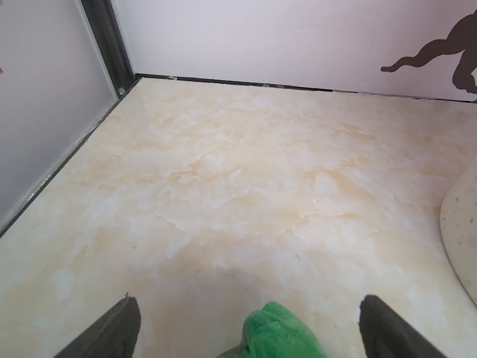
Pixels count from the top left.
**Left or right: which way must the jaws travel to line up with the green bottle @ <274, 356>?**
right

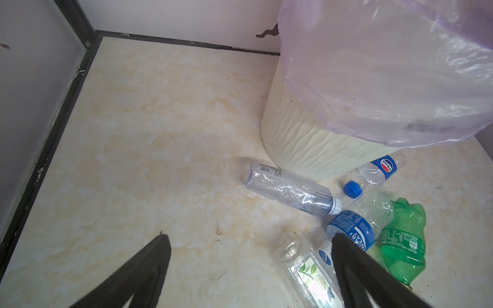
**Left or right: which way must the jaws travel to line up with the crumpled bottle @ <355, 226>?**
right

